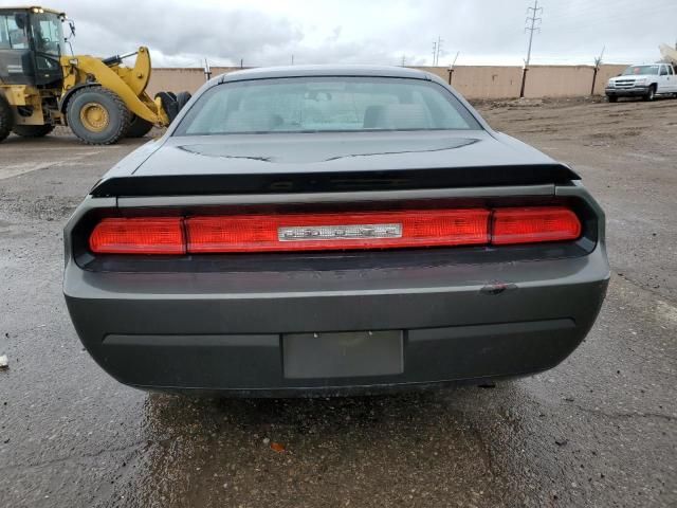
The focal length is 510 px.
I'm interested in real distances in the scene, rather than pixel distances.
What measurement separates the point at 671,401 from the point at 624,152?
9712mm

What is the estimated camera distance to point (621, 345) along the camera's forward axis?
2758 mm

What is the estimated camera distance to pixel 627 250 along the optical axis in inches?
171

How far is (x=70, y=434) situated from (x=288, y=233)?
129 cm

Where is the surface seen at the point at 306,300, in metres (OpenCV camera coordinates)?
(-0.10, 0.14, 1.55)

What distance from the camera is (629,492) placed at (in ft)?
5.70

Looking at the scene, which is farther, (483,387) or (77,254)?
(483,387)

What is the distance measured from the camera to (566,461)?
1.89 meters

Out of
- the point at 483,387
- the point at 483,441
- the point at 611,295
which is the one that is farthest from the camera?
the point at 611,295

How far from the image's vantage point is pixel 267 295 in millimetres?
1554

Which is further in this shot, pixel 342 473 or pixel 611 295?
pixel 611 295

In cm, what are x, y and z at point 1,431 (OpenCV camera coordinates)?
(-138, 73, 210)

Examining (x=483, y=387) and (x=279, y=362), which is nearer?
(x=279, y=362)

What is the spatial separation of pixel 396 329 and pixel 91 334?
99 centimetres

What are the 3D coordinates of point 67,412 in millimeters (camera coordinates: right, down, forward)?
(-1172, 683, 2205)

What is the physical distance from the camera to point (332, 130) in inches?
95.6

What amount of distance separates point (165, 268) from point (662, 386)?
7.39 ft

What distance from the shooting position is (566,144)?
466 inches

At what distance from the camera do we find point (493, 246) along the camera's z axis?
66.8 inches

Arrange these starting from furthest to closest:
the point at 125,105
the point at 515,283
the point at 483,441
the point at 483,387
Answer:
the point at 125,105 → the point at 483,387 → the point at 483,441 → the point at 515,283

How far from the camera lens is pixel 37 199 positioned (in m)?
6.48

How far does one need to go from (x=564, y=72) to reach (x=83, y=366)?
37211 mm

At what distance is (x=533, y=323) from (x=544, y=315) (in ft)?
0.13
